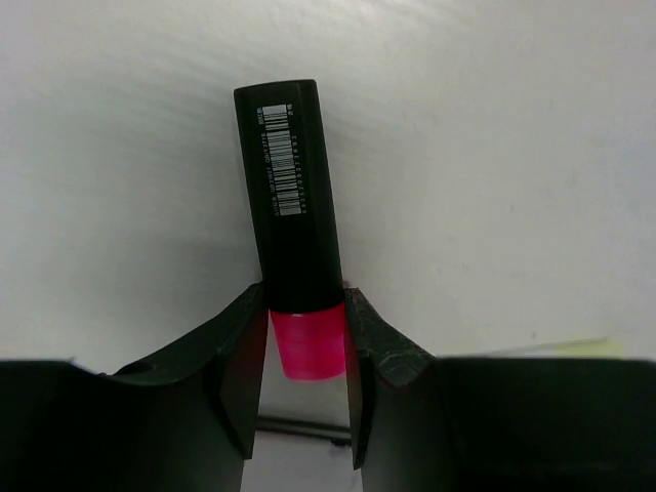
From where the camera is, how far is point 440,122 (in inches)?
5.16

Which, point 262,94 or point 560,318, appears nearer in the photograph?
point 262,94

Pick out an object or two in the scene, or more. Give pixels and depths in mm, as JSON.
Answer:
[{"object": "pink highlighter", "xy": [293, 195], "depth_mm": 122}]

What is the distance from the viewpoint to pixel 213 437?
3.14 inches

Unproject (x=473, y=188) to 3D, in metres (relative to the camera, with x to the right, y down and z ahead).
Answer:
(0.054, -0.022, 0.142)

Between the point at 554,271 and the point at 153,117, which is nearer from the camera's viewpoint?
the point at 153,117

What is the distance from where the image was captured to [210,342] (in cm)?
9.1

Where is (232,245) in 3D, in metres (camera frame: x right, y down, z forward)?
(-0.031, -0.002, 0.143)

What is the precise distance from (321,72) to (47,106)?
0.082m

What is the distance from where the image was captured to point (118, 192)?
131mm

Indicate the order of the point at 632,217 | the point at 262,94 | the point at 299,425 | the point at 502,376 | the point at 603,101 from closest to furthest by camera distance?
1. the point at 502,376
2. the point at 262,94
3. the point at 603,101
4. the point at 632,217
5. the point at 299,425

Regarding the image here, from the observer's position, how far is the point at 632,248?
16.0 centimetres

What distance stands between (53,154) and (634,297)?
0.229 meters

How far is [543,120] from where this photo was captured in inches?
5.27

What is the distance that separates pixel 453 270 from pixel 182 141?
10.8cm

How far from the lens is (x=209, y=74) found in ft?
0.388

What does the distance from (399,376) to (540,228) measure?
4.47 inches

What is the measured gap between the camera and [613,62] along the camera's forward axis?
128 mm
